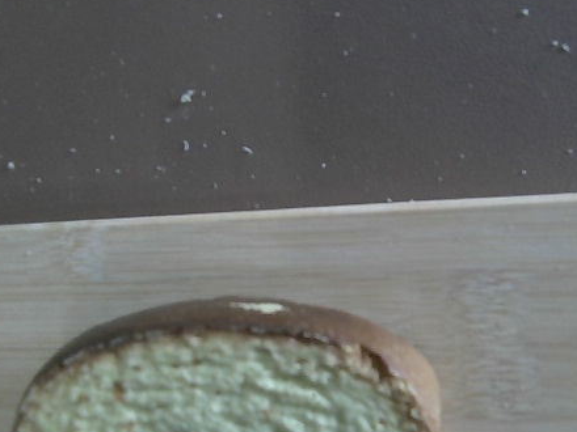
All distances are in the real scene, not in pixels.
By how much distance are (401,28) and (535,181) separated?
5.5 cm

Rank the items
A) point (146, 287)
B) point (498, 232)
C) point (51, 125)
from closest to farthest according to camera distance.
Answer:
point (498, 232), point (146, 287), point (51, 125)

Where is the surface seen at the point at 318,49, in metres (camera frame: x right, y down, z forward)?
(0.008, -0.046, 0.171)

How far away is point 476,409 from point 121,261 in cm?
10.4

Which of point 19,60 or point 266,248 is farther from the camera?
point 19,60

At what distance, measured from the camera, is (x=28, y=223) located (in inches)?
7.80

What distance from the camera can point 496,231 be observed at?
145 millimetres

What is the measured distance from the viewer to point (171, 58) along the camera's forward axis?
183 mm

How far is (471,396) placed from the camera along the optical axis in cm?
14.8

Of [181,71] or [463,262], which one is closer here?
[463,262]

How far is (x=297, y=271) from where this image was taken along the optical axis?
0.159 m

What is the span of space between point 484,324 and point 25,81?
154 mm

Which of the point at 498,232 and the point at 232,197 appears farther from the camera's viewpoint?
the point at 232,197

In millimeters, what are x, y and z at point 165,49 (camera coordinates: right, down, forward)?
(-35, -48, 183)

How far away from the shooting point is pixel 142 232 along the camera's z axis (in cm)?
17.1

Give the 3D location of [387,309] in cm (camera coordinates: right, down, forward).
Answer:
(2.5, 2.4, 15.3)

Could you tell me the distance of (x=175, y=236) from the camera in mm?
169

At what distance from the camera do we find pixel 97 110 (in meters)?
0.190

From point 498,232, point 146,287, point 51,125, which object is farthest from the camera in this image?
point 51,125

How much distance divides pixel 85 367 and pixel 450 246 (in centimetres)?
9.0

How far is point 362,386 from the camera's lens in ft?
0.422

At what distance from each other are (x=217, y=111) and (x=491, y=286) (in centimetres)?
9.1

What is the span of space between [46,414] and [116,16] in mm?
114
